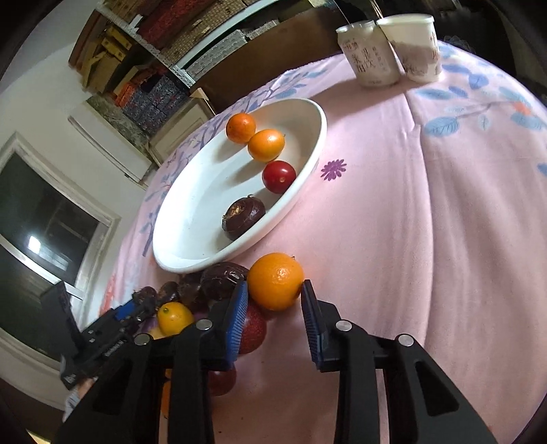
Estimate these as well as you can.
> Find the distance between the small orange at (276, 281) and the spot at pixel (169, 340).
6.6 cm
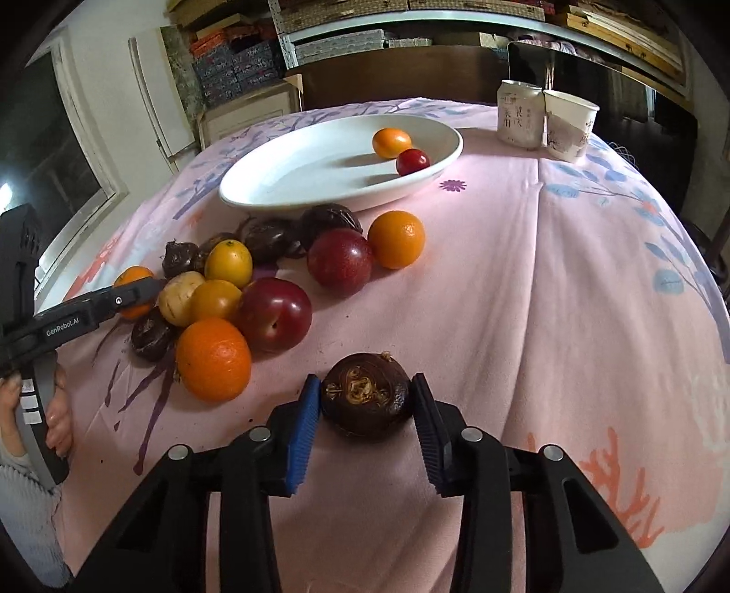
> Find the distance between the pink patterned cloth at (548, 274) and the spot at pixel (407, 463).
13.9 cm
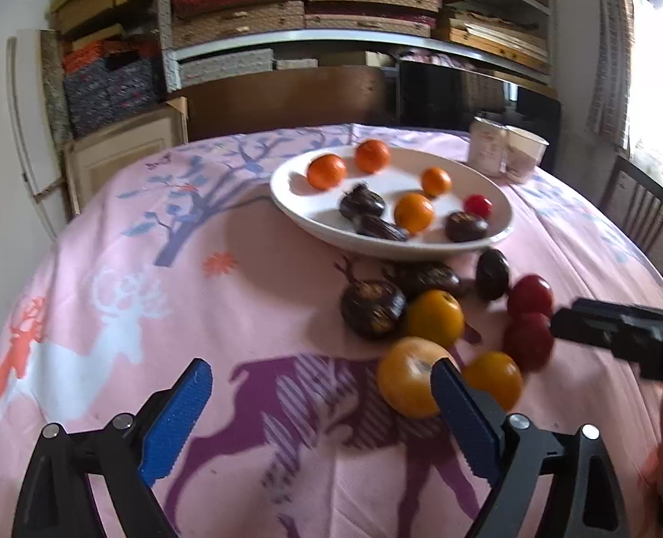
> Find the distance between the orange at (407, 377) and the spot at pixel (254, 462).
8.7 cm
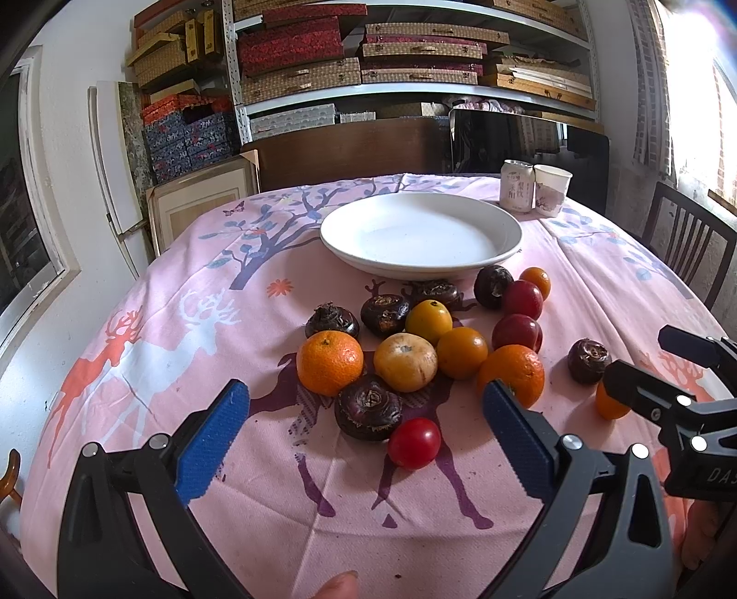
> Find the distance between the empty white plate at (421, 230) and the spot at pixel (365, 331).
20.2 cm
